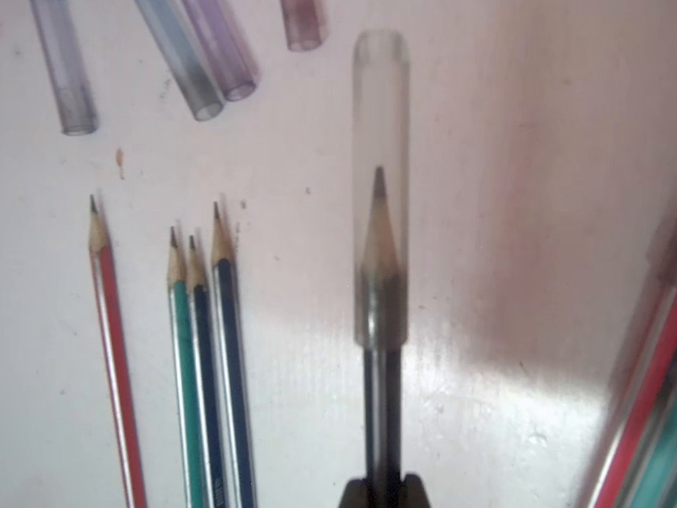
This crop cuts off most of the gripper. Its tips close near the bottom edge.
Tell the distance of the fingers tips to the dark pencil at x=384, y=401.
around 2.6 cm
